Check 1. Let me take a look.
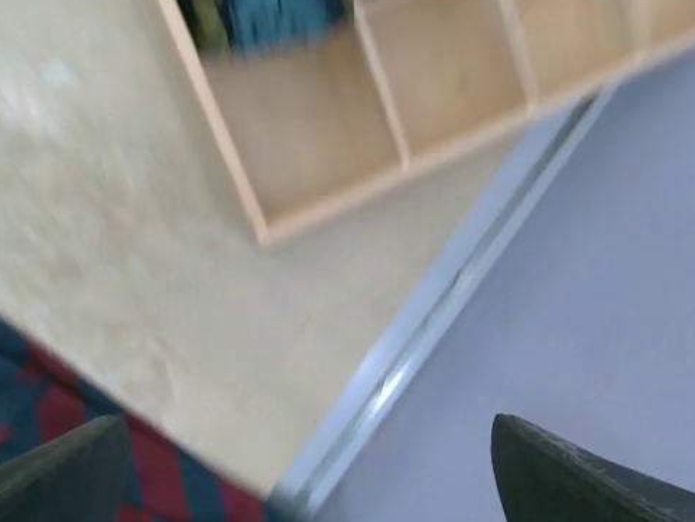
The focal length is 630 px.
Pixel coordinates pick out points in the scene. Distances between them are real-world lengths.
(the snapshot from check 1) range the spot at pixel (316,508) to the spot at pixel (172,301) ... 15.8 centimeters.
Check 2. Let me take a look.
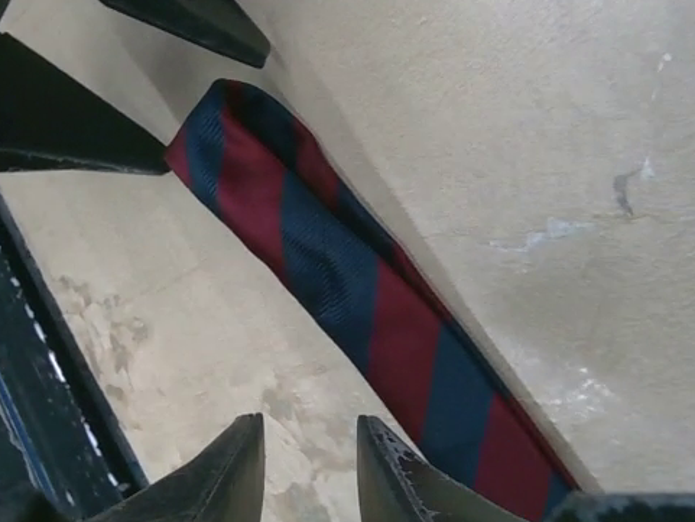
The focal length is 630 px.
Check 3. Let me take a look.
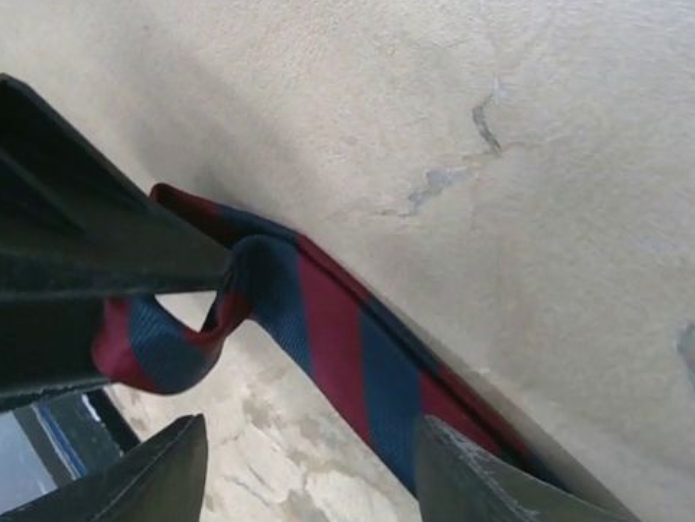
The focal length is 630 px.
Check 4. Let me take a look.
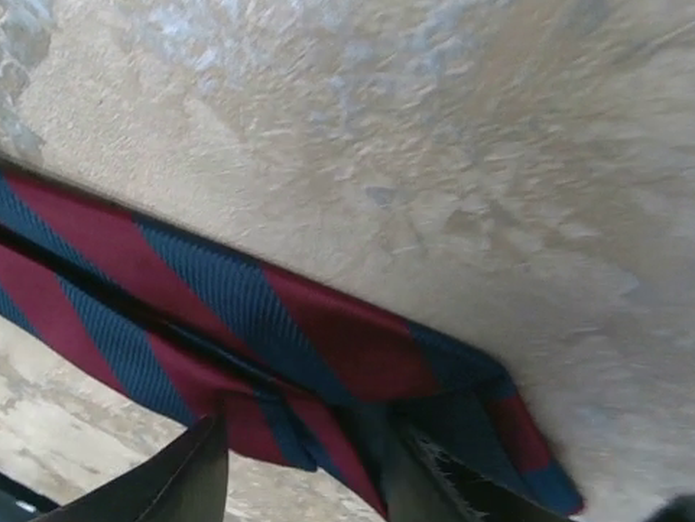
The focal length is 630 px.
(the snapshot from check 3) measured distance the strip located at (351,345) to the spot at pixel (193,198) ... 7.6 centimeters.
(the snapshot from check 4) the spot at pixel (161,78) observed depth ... 10.9 centimeters.
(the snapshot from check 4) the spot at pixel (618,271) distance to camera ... 10.3 centimeters.
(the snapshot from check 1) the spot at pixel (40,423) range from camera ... 29.4 centimeters.
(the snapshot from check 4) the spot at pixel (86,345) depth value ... 15.9 centimeters.
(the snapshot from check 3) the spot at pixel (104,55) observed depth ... 24.4 centimeters.
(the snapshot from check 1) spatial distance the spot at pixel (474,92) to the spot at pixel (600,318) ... 14.4 centimeters.
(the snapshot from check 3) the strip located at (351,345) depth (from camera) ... 18.9 centimeters.
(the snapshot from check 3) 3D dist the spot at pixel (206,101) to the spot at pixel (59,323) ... 8.6 centimeters.
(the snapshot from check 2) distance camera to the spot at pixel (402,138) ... 20.6 centimeters.
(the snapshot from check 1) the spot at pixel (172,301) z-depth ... 31.6 centimeters.
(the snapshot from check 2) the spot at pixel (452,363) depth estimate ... 19.7 centimeters.
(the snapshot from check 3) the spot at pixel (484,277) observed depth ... 16.1 centimeters.
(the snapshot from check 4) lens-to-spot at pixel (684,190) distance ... 9.0 centimeters.
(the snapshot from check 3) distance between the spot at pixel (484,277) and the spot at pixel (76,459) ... 33.1 centimeters.
